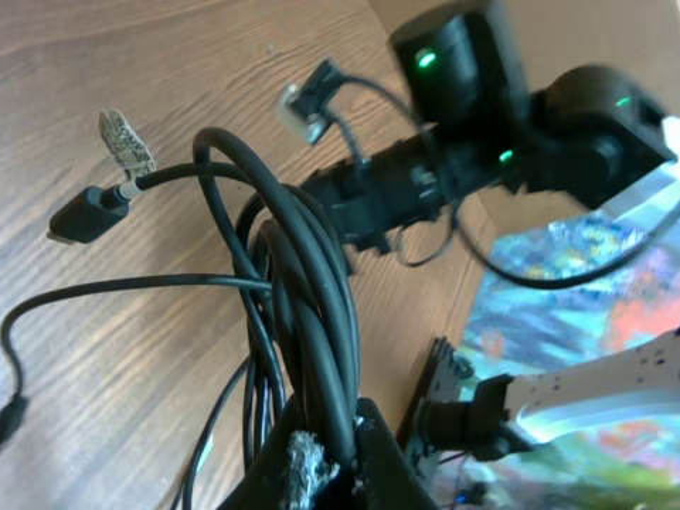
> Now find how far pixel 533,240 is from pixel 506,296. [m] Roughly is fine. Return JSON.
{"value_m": 0.19}
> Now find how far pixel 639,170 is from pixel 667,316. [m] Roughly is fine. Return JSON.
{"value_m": 0.94}
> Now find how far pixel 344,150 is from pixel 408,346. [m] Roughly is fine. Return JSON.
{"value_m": 0.31}
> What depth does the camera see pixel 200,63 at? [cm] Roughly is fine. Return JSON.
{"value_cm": 53}
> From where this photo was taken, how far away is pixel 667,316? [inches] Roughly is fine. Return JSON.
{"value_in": 40}
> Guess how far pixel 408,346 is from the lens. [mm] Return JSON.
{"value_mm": 685}
